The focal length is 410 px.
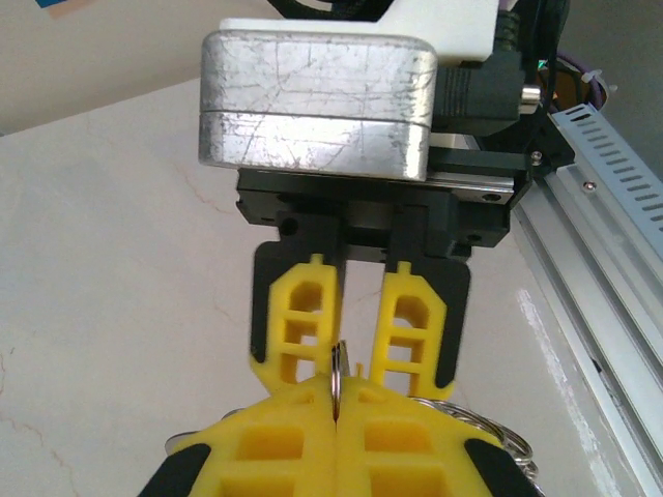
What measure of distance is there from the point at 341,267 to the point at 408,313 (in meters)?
0.029

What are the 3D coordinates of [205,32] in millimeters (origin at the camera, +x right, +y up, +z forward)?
(-197, 336, 631)

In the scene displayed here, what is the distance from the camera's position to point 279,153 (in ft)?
0.283

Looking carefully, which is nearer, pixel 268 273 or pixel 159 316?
pixel 268 273

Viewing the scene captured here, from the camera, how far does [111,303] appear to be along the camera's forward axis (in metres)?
0.396

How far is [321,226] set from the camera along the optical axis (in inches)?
5.21

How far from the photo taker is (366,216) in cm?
13.7

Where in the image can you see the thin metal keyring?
(337, 364)

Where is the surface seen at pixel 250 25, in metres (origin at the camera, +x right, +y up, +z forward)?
(-0.017, 0.046, 0.083)

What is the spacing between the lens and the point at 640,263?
29.9cm

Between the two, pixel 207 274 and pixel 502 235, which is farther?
pixel 207 274

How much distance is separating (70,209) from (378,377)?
51.2cm

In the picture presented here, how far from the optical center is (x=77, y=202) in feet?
1.656

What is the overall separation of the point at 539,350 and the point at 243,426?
0.267 metres

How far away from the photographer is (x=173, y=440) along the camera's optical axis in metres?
0.297

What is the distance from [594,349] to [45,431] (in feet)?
1.404

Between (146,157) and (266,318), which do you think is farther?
(146,157)

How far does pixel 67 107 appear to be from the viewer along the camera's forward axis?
0.696m
